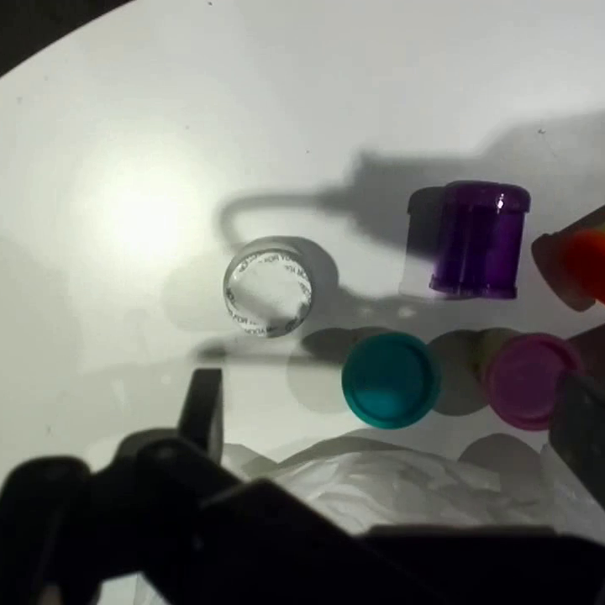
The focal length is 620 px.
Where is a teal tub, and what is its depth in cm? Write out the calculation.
Pixel: (391, 379)
Edge pixels: (376, 334), (401, 427)
Size in pixels = √((401 − 376)² + (427 − 334)²) = 96 px
True size ≈ 5.1 cm
Depth = focal length × true size ÷ size in pixels = 620 × 5.1 ÷ 96 = 32.9 cm
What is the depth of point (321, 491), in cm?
38.3
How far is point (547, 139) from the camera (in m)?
0.350
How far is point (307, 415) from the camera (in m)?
0.377
